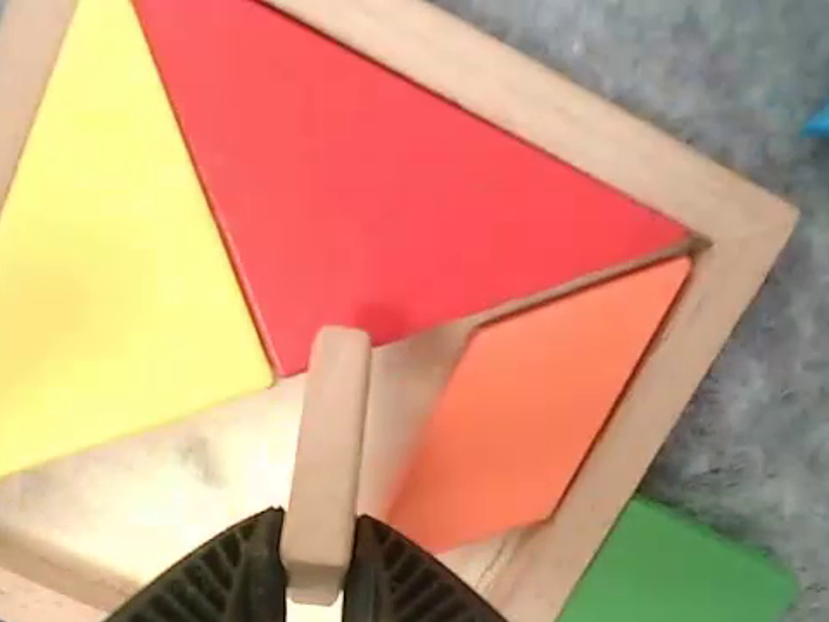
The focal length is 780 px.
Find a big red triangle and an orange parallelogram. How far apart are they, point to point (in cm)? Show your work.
Big red triangle: at (386, 173), depth ≈ 12.0 cm
Orange parallelogram: at (541, 406), depth ≈ 12.9 cm
Difference in the image plane ≈ 4.4 cm
Depth difference = 12.9 − 12.0 = 0.9 cm
Straight-line distance = √(difference in the image plane² + depth difference²) = √(4.4² + 0.9²) = 4.5 cm
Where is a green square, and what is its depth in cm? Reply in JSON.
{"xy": [670, 605], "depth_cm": 13.7}
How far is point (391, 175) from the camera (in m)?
0.120
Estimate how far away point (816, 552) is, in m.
0.144
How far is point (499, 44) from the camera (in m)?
0.116
